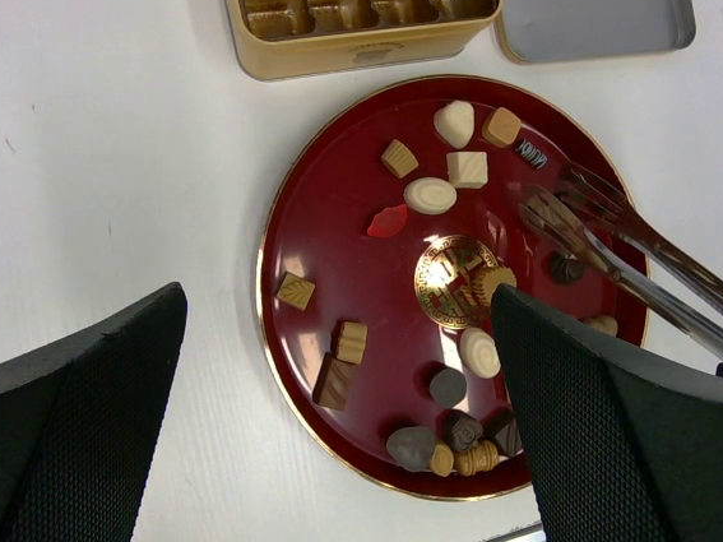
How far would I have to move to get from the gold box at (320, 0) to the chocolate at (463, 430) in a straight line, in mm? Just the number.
320
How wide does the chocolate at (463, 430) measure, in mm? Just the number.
25
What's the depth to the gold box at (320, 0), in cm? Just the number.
35.2
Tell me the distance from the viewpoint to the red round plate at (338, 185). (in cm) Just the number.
35.8
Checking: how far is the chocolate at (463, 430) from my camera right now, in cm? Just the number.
35.2
